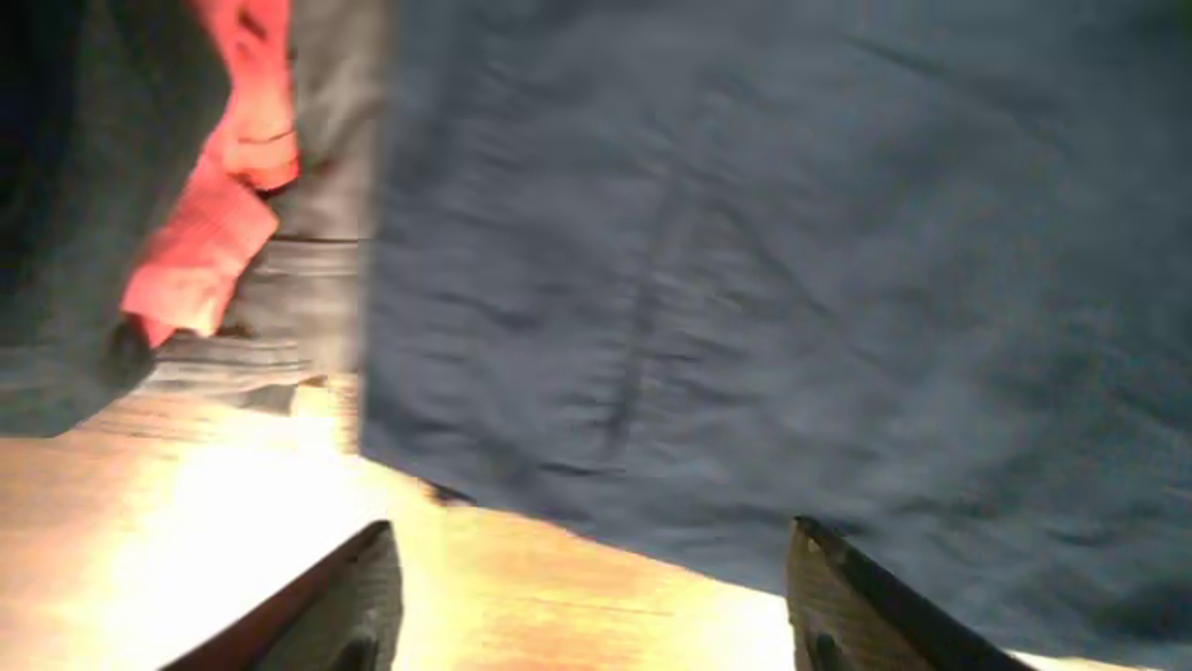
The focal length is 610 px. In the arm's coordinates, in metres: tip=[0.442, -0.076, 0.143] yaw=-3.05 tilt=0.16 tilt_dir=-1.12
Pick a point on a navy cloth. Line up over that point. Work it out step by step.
Navy cloth: pixel (783, 280)
Where the gripper would land: (619, 307)
Offset right in the picture: about 0.063 m
Offset up in the picture: about 0.012 m
Picture right, in the arm's axes = (cos(yaw), sin(yaw)) = (cos(-3.05), sin(-3.05)) = (-0.996, -0.091)
Picture up, in the arm's axes = (-sin(yaw), cos(yaw)) = (0.091, -0.996)
Move = offset right * picture right + offset up * picture up = 0.063 * (-0.996, -0.091) + 0.012 * (0.091, -0.996) = (-0.062, -0.018) m
Goal = tip + move = (0.442, -0.076) + (-0.062, -0.018) = (0.380, -0.094) m
Distance to move = sqrt((-0.062)^2 + (-0.018)^2) = 0.065 m
Lined up before the move (within 0.02 m)? 0.065 >= 0.02, so no
